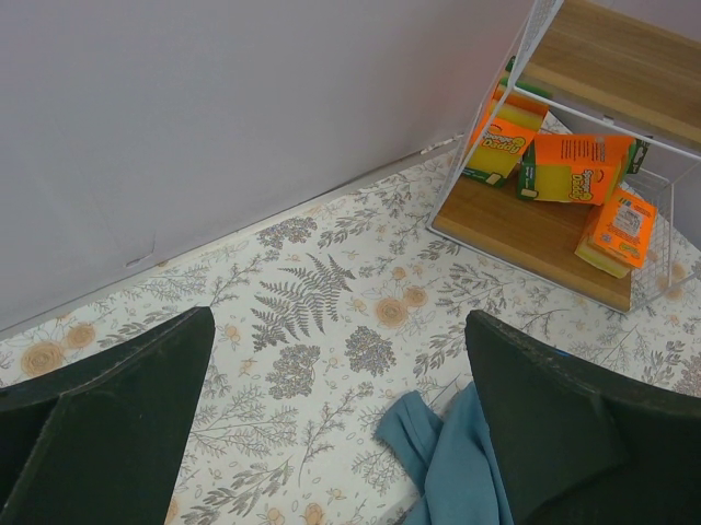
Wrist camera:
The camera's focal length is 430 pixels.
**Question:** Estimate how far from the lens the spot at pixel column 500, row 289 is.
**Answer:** 58.1 cm

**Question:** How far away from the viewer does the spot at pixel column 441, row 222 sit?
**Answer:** 58.8 cm

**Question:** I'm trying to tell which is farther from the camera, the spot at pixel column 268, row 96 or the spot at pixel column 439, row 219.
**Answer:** The spot at pixel column 439, row 219

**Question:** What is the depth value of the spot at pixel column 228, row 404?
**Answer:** 45.5 cm

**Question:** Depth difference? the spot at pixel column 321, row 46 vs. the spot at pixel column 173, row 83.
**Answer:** 7.0 cm

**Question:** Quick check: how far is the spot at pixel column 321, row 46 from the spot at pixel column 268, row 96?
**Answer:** 7.2 cm

